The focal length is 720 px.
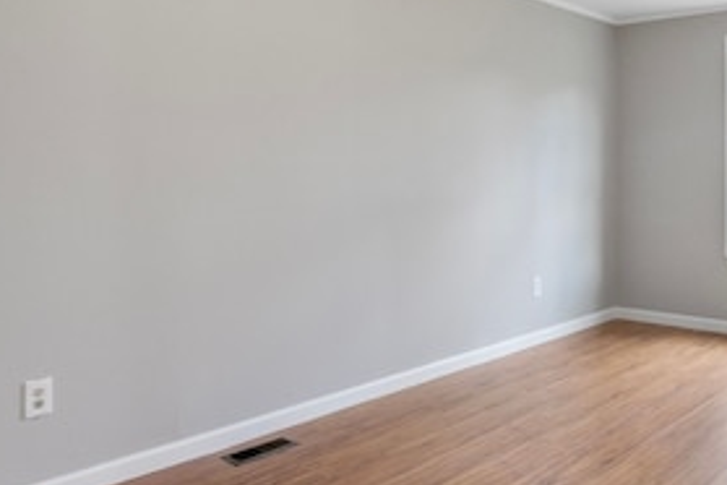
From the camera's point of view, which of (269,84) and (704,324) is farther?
(704,324)

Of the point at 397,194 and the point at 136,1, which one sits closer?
the point at 136,1

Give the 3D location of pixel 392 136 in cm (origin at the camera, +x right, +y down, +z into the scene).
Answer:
(17, -56, 380)

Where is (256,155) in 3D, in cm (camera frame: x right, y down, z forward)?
(-43, -39, 334)

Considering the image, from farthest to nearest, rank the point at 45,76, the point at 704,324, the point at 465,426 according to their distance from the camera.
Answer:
the point at 704,324 → the point at 465,426 → the point at 45,76

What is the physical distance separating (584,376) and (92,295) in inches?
96.9

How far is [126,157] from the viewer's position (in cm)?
300

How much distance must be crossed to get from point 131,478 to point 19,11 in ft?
5.68

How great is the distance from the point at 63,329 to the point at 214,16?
133cm

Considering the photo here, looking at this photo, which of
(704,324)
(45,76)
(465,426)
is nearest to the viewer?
(45,76)

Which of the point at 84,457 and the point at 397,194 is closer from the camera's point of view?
the point at 84,457

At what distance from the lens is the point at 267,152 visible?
337 cm

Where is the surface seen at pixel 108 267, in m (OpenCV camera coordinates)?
(-0.89, 0.08, 3.00)

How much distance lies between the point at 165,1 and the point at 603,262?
3.56 m

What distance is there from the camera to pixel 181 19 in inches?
122

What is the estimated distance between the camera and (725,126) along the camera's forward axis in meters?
4.58

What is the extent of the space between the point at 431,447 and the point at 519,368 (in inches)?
47.8

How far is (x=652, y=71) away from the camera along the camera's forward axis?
500 cm

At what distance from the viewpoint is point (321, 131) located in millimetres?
3532

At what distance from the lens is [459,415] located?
3485mm

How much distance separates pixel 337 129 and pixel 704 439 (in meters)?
2.22

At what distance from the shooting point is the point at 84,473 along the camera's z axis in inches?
118

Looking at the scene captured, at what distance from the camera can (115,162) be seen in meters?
2.98
